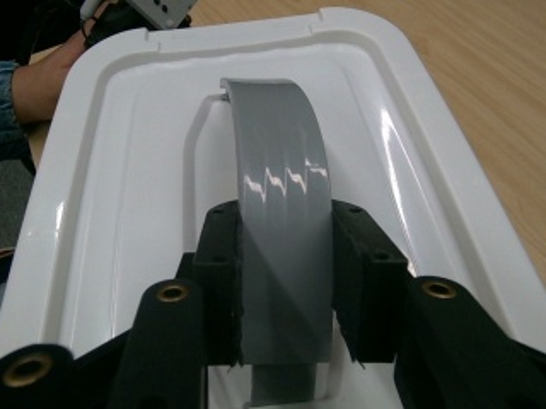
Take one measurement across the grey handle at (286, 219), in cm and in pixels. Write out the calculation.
True size ≈ 2.3 cm
Opposite edges: (242, 223), (329, 217)
Size in the image = sqrt((329 - 242)^2 + (223 - 217)^2) = 87 px
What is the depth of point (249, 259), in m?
0.09
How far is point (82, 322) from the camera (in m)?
0.18
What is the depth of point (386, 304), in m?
0.08
